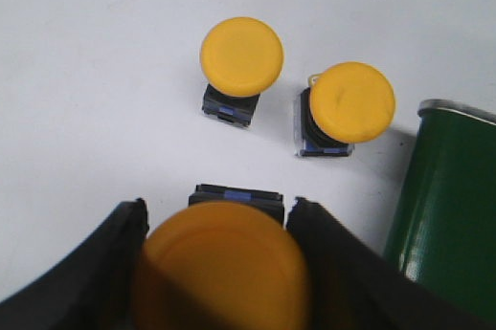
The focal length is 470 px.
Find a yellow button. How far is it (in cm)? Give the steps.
Position in the image: (241, 51)
Edges: (205, 75), (277, 39)
Span in the image = √((277 - 205)² + (75 - 39)²) = 80 px
Actual span ≈ 3.7 cm
Distance from the camera = focal length · actual span / span in the image = 470 · 3.7 / 80 = 21.7 cm
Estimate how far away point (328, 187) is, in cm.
27.8
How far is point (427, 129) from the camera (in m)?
0.22
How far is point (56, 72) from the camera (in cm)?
29.1
